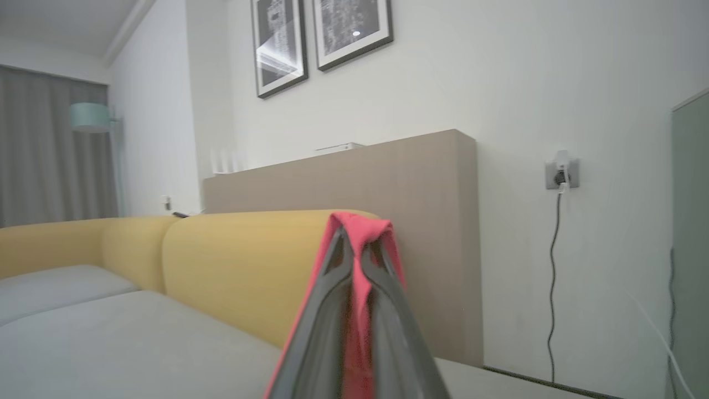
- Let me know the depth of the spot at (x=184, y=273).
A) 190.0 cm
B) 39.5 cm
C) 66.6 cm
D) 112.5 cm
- D)
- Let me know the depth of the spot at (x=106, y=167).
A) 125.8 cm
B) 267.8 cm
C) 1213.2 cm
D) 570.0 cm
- B)
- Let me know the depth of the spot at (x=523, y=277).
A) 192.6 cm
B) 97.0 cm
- B)
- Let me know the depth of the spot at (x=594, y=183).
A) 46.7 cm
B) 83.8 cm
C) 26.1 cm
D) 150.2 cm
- B)
